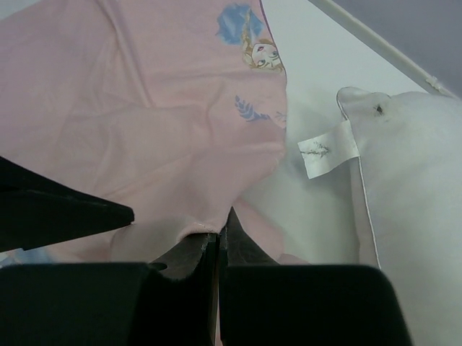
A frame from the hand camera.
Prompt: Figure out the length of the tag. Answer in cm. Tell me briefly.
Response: It's 6.5 centimetres long.

